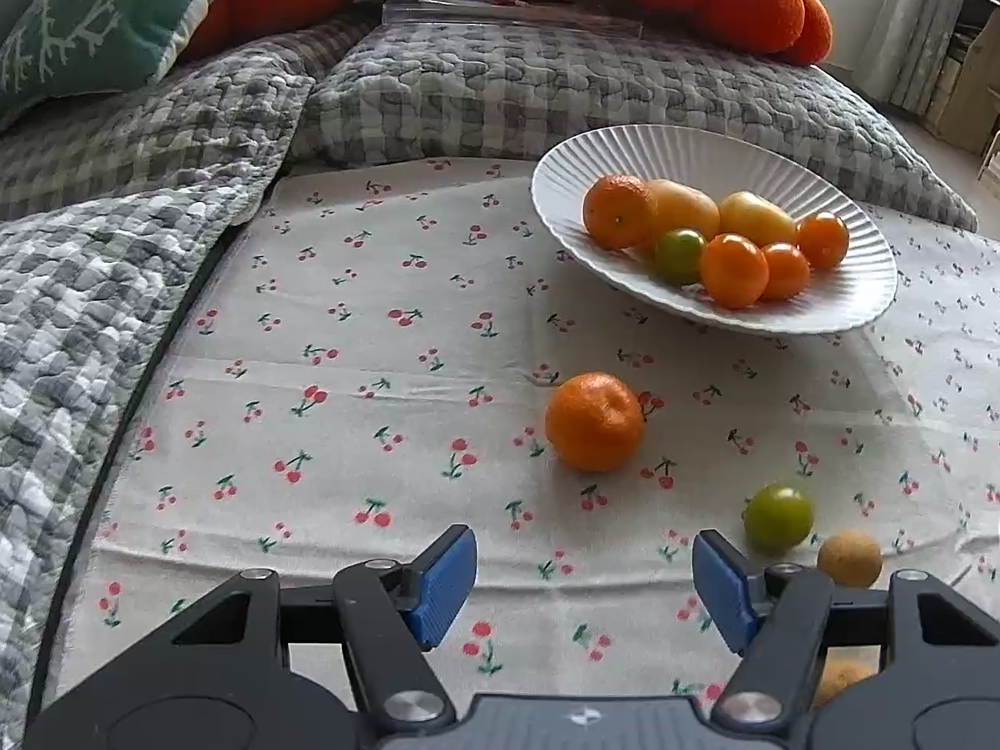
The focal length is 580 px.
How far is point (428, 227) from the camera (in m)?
0.322
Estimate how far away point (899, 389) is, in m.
0.282
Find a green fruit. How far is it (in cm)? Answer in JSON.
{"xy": [778, 518], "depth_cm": 20.4}
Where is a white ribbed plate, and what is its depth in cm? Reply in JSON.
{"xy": [855, 297], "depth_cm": 27.7}
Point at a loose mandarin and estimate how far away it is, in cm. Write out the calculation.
Pixel: (593, 422)
Edges: (572, 378), (617, 469)
Size in the image = sqrt((617 - 572)^2 + (469 - 378)^2) = 102 px
Actual size ≈ 3.9 cm
Distance = focal length * actual size / size in the image = 580 * 3.9 / 102 = 22.2 cm
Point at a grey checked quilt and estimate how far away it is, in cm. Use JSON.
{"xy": [524, 89], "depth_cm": 36.2}
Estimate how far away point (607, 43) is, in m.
0.416
